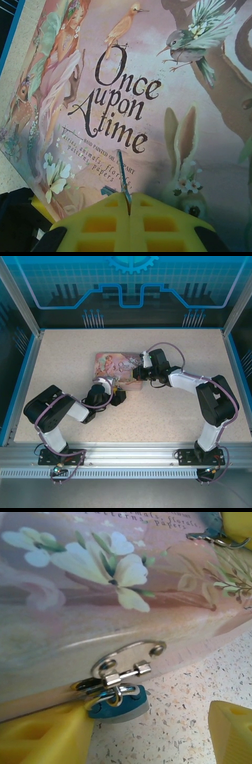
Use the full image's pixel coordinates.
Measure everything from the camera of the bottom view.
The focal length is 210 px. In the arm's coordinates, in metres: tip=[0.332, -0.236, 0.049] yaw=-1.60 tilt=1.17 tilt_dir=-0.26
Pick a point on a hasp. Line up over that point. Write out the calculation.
Hasp: at (129, 672)
Spot straight below the gripper: (120, 728)
Error right in the image ~ -0.019 m (measured parallel to the ground, though from here the point appears right of the landing spot)
Error up in the image ~ 0.006 m
Image right, in the arm's axes = (cos(yaw), sin(yaw)) = (cos(-1.60), sin(-1.60)) = (-0.029, -1.000)
Image up, in the arm's axes = (-sin(yaw), cos(yaw)) = (1.000, -0.029)
Move = error right * image right + error up * image up = -0.019 * (-0.029, -1.000) + 0.006 * (1.000, -0.029) = (0.007, 0.019) m
New position = tip + move = (0.332, -0.236) + (0.007, 0.019) = (0.339, -0.217) m
Length of the move = sqrt(0.007**2 + 0.019**2) = 0.02025 m
Lined up before the move (within 0.02 m)? 0.02025 >= 0.02, so no
